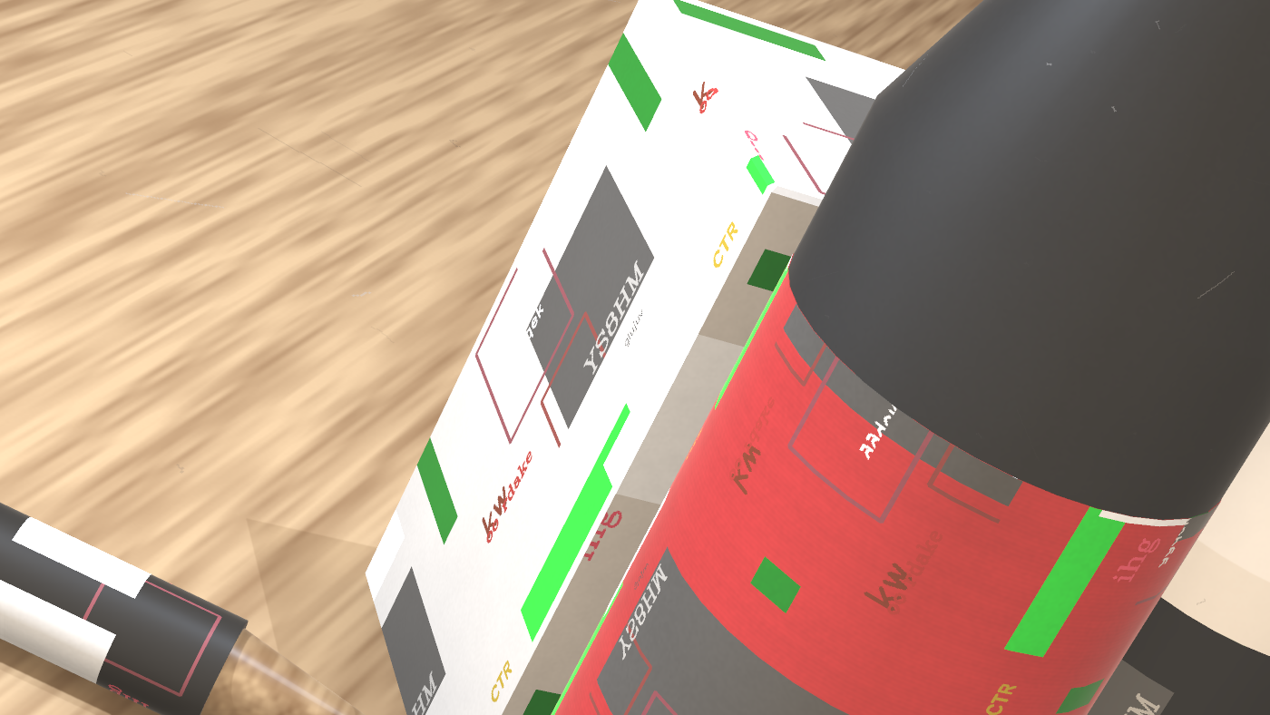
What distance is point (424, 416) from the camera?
20.34 inches

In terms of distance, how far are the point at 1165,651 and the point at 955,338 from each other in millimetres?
126

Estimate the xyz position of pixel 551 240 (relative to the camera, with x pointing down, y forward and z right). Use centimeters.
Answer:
(-1.8, 42.2, -1.3)

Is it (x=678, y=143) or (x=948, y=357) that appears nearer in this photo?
(x=948, y=357)

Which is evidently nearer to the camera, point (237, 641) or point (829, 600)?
point (829, 600)

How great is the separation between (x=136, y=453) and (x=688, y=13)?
125 millimetres

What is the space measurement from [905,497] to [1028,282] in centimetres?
3.0

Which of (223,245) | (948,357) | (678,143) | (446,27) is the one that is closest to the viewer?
(948,357)

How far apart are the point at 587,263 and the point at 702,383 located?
0.135 feet

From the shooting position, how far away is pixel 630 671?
1.124ft

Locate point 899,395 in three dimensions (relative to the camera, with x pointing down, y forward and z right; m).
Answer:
(0.004, 0.312, 0.030)

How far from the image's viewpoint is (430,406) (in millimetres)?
521

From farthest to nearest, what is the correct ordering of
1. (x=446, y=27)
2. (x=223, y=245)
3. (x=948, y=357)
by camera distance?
(x=446, y=27)
(x=223, y=245)
(x=948, y=357)

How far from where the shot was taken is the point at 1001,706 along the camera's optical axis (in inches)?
12.84

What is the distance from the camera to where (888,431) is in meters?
0.314

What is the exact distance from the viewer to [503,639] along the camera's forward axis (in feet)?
1.320

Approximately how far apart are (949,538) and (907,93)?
0.170 feet

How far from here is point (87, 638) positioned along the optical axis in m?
0.392

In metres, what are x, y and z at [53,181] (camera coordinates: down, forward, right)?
(-0.034, 0.533, -0.113)

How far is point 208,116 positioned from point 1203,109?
1.084 feet

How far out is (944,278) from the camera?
308 millimetres

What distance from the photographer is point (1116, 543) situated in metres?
0.317

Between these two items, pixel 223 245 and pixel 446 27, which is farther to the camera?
pixel 446 27
